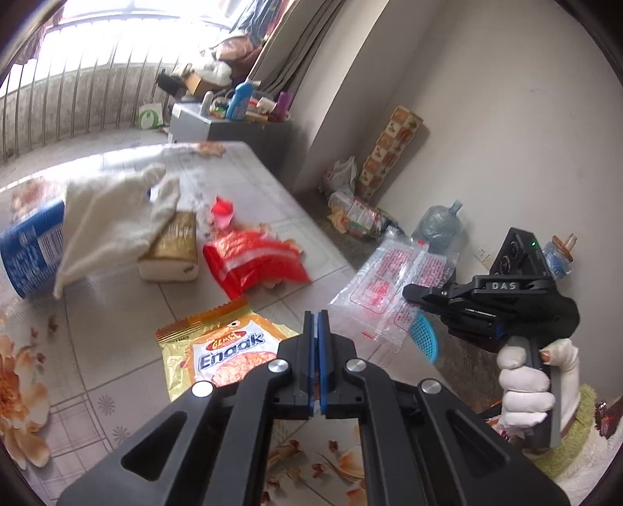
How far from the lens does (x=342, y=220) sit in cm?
132.6

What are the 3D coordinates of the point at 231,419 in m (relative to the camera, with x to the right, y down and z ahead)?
(-0.021, 0.042, 0.051)

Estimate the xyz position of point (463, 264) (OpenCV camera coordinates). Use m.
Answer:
(1.074, 0.015, 1.443)

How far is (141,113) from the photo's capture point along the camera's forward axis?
1300 millimetres

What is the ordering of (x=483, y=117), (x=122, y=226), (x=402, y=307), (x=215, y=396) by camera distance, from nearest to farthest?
(x=215, y=396) → (x=122, y=226) → (x=402, y=307) → (x=483, y=117)

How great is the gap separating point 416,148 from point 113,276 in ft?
5.598

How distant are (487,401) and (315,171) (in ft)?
5.461

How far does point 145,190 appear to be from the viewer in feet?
0.580

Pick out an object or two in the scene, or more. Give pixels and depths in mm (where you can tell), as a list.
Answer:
- yellow snack packet (226, 346)
- clear plastic bag (393, 284)
- table (273, 187): 370 mm

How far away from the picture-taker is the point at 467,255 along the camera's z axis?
4.638 feet

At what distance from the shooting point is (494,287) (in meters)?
0.141

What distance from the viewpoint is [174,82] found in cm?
103.5

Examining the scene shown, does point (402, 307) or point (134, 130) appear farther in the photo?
point (134, 130)

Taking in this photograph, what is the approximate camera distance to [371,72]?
1026 mm

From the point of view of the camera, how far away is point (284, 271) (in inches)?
9.16

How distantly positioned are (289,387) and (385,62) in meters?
1.616

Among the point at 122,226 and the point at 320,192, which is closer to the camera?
the point at 122,226
